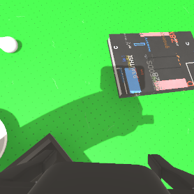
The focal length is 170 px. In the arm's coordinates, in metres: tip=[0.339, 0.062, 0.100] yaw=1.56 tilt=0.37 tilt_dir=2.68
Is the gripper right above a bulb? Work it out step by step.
Bulb: pixel (3, 43)
Spot straight below the gripper: (89, 155)
Error right in the picture ≈ -0.162 m
Error up in the picture ≈ 0.177 m
Picture right, in the arm's axes = (cos(yaw), sin(yaw)) = (cos(1.56), sin(1.56)) = (0.011, 1.000)
Picture up, in the arm's axes = (-sin(yaw), cos(yaw)) = (-1.000, 0.011)
Move = error right · picture right + error up · picture up = -0.162 · (0.011, 1.000) + 0.177 · (-1.000, 0.011) = (-0.179, -0.160) m
New position = tip + move = (0.339, 0.062) + (-0.179, -0.160) = (0.160, -0.098) m
Length of the move = √((-0.179)² + (-0.160)²) = 0.240 m
Lined up (within 0.02 m)? 0.240 ≥ 0.02, so no
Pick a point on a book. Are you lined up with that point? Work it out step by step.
Book: pixel (156, 64)
Spot straight below the gripper: (89, 155)
Error right in the picture ≈ 0.121 m
Error up in the picture ≈ 0.175 m
Picture right, in the arm's axes = (cos(yaw), sin(yaw)) = (cos(1.56), sin(1.56)) = (0.011, 1.000)
Picture up, in the arm's axes = (-sin(yaw), cos(yaw)) = (-1.000, 0.011)
Move = error right · picture right + error up · picture up = 0.121 · (0.011, 1.000) + 0.175 · (-1.000, 0.011) = (-0.174, 0.123) m
New position = tip + move = (0.339, 0.062) + (-0.174, 0.123) = (0.165, 0.185) m
Length of the move = √((-0.174)² + 0.123²) = 0.213 m
Lined up (within 0.02 m)? 0.213 ≥ 0.02, so no
